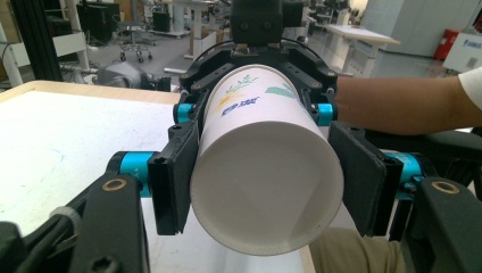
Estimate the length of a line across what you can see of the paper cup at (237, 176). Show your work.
True size ≈ 5.0 cm
Endpoints: (192, 205), (317, 128)
Apparent size = √((317 - 192)² + (205 - 128)²) = 147 px
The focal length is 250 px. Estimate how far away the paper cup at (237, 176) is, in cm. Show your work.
Depth = focal length · true size / apparent size = 250 · 5.0 / 147 = 8.5 cm
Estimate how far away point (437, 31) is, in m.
4.32
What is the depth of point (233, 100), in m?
0.10
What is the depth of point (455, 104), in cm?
32.0
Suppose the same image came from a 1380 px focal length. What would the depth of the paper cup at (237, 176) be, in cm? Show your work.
Depth = focal length · true size / apparent size = 1380 · 5.0 / 147 = 46.9 cm
